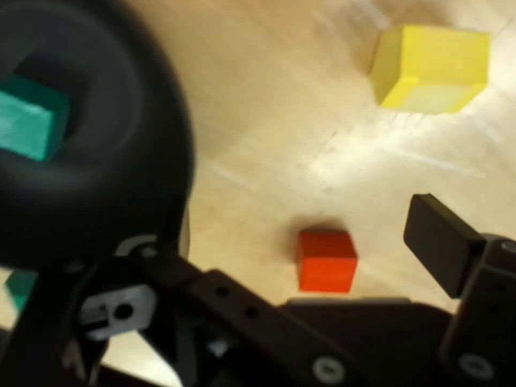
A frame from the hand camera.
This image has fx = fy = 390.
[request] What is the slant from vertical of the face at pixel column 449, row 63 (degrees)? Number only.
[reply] 58
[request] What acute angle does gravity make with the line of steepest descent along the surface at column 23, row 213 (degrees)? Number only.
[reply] 19
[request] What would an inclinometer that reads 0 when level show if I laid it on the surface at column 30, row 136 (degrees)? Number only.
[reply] 4
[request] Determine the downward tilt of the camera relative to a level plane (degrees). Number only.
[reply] 53
